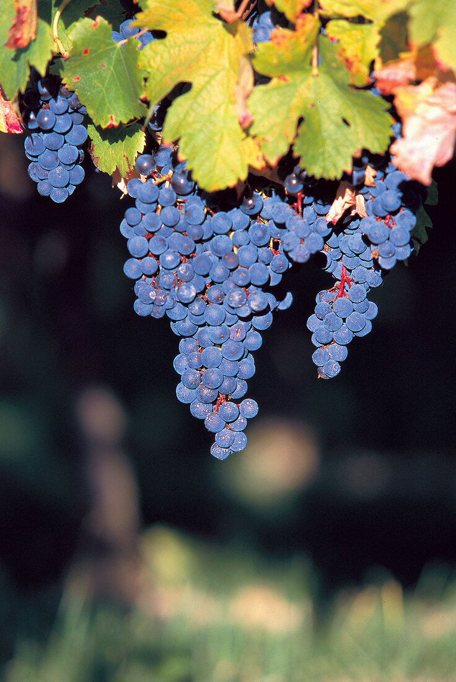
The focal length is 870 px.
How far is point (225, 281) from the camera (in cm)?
60.0
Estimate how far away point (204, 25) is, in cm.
52.3
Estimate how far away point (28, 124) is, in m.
0.615
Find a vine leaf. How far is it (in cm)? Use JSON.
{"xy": [313, 104], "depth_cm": 51.0}
